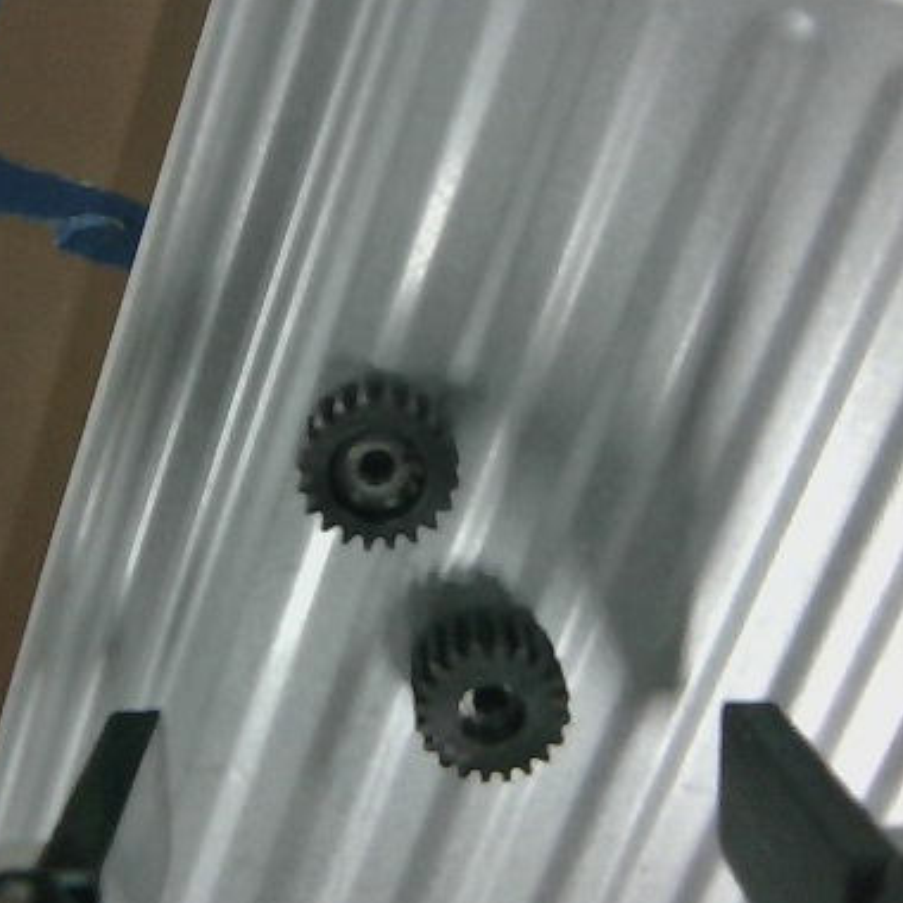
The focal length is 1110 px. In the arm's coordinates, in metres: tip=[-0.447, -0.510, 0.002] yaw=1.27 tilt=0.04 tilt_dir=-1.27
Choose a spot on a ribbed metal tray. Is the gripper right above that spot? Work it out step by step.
Ribbed metal tray: pixel (654, 117)
Where the gripper would land: (437, 747)
Error right in the image ≈ 0.029 m
Error up in the image ≈ 0.089 m
Image right, in the arm's axes = (cos(yaw), sin(yaw)) = (cos(1.27), sin(1.27)) = (0.296, 0.955)
Image up, in the arm's axes = (-sin(yaw), cos(yaw)) = (-0.955, 0.296)
Move = error right · image right + error up · image up = 0.029 · (0.296, 0.955) + 0.089 · (-0.955, 0.296) = (-0.076, 0.054) m
Target = tip + move = (-0.447, -0.510) + (-0.076, 0.054) = (-0.523, -0.456) m
Distance to move = √((-0.076)² + 0.054²) = 0.093 m
Lined up (within 0.02 m)? 0.093 ≥ 0.02, so no
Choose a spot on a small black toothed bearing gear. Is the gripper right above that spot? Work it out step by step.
Small black toothed bearing gear: pixel (381, 455)
Where the gripper would land: (437, 747)
Error right in the image ≈ -0.007 m
Error up in the image ≈ 0.046 m
Image right, in the arm's axes = (cos(yaw), sin(yaw)) = (cos(1.27), sin(1.27)) = (0.296, 0.955)
Image up, in the arm's axes = (-sin(yaw), cos(yaw)) = (-0.955, 0.296)
Move = error right · image right + error up · image up = -0.007 · (0.296, 0.955) + 0.046 · (-0.955, 0.296) = (-0.046, 0.007) m
Target = tip + move = (-0.447, -0.510) + (-0.046, 0.007) = (-0.493, -0.503) m
Distance to move = √((-0.046)² + 0.007²) = 0.047 m
Lined up (within 0.02 m)? 0.047 ≥ 0.02, so no
